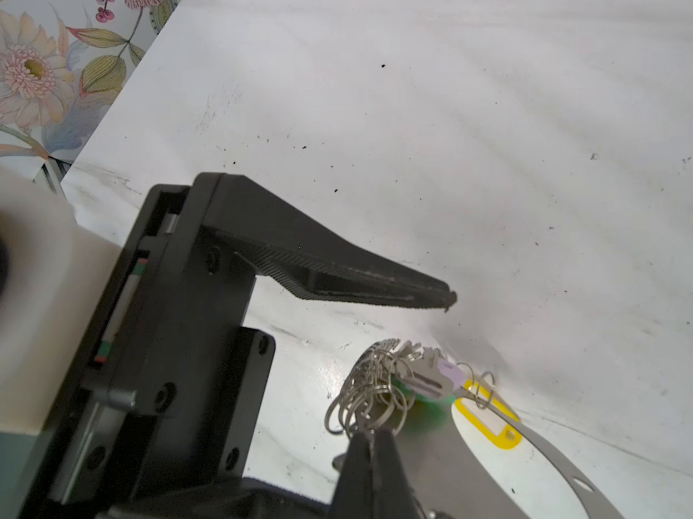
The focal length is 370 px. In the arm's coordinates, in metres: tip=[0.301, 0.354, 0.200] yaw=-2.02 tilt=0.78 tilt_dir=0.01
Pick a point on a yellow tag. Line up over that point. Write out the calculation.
Yellow tag: at (484, 420)
Where the gripper would land: (471, 376)
Gap right in the picture ≈ 0.007 m
Gap up in the picture ≈ -0.028 m
Picture right, in the arm's axes = (cos(yaw), sin(yaw)) = (cos(-2.02), sin(-2.02)) = (-0.434, -0.901)
Picture up, in the arm's axes = (-sin(yaw), cos(yaw)) = (0.901, -0.434)
Move = gap right × picture right + gap up × picture up = 0.007 × (-0.434, -0.901) + (-0.028) × (0.901, -0.434) = (-0.028, 0.006) m
Goal = tip + move = (0.301, 0.354) + (-0.028, 0.006) = (0.273, 0.360) m
Length of the move = √((-0.028)² + 0.006²) = 0.029 m
Lined up before moving (within 0.02 m)? 0.029 ≥ 0.02, so no
